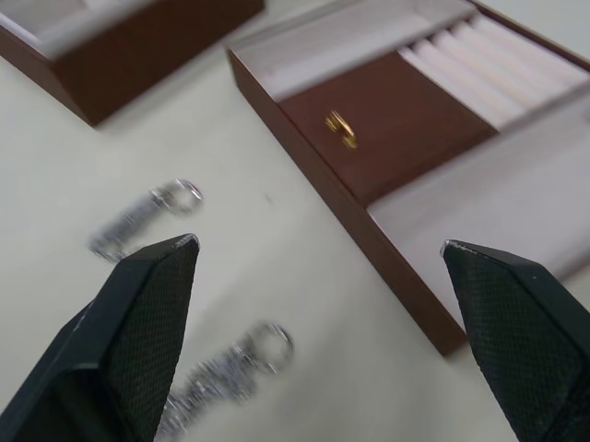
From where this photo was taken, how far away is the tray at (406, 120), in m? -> 0.176
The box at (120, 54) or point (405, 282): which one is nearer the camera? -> point (405, 282)
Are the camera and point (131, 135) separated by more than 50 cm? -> No.
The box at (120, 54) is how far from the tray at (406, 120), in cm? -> 17.9
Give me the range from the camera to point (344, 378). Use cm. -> 14.3
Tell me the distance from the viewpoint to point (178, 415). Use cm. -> 14.2
